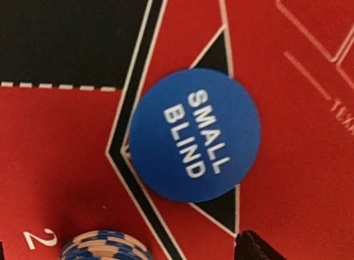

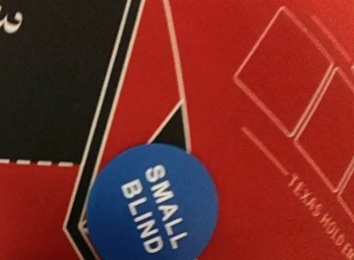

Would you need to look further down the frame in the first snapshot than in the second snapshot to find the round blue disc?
No
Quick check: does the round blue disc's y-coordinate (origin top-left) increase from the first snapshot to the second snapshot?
Yes
